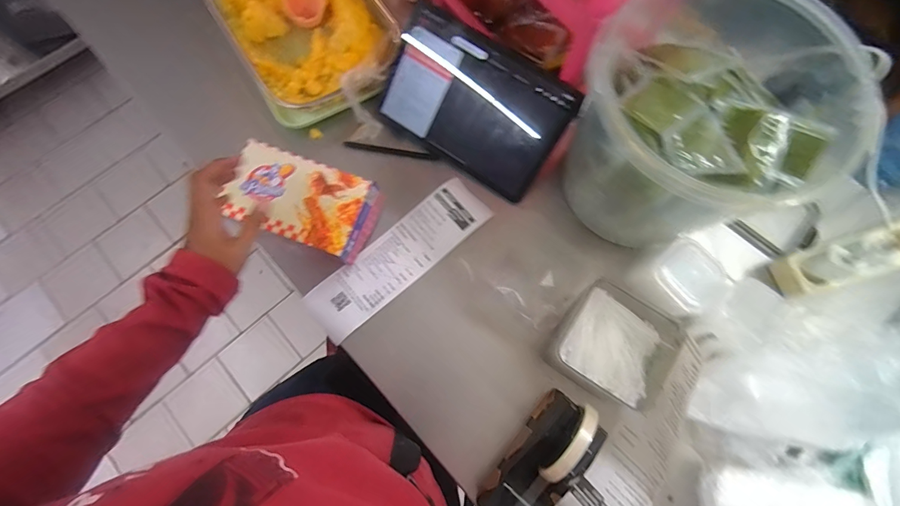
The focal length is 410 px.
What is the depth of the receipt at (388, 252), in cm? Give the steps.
Edges: (318, 322), (474, 195)
Real size across the view: about 27.5 cm
Size in the image = sqrt((474 - 318)^2 + (322 - 195)^2) = 201 px
Distance from the camera = focal length * real size / size in the image = 410 * 27.5 / 201 = 56.1 cm
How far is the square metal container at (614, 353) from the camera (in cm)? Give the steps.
Edges: (564, 316), (668, 376)
Real size across the view: about 14.3 cm
Size in the image = sqrt((668 - 564)^2 + (376 - 316)^2) = 120 px
Distance from the camera = focal length * real size / size in the image = 410 * 14.3 / 120 = 48.9 cm
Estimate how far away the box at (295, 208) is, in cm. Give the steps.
Edges: (235, 174), (374, 228)
Real size across the view: about 19.9 cm
Size in the image = sqrt((374 - 235)^2 + (228 - 174)^2) = 149 px
Distance from the camera = focal length * real size / size in the image = 410 * 19.9 / 149 = 54.8 cm
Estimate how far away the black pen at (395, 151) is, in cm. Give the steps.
Edges: (345, 146), (433, 154)
Real size across the view: about 13.2 cm
Size in the image = sqrt((433 - 345)^2 + (154 - 146)^2) = 88 px
Distance from the camera = focal length * real size / size in the image = 410 * 13.2 / 88 = 61.5 cm
